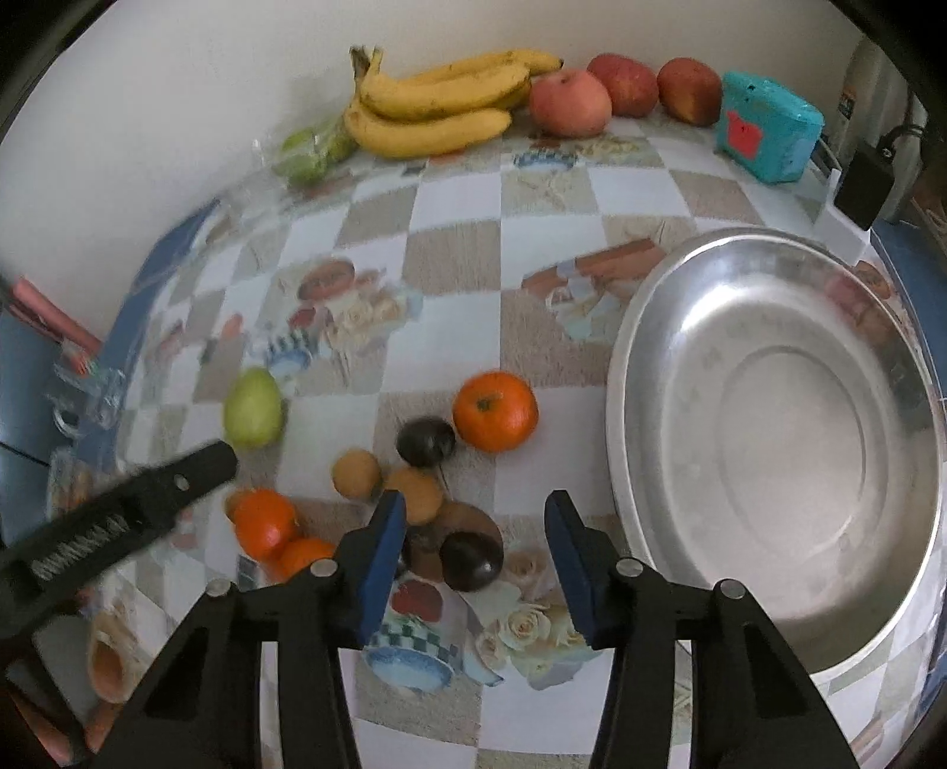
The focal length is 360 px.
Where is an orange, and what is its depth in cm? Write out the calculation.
Pixel: (495, 407)
Endpoints: (454, 425), (535, 398)
Size in the image = sqrt((535 - 454)**2 + (425 - 398)**2) = 85 px
Actual size ~ 3.6 cm
Depth = focal length * actual size / size in the image = 360 * 3.6 / 85 = 15.2 cm
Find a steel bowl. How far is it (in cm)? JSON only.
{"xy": [774, 430], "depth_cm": 13.7}
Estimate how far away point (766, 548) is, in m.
0.119
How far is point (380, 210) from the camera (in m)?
0.256
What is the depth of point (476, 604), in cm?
14.6
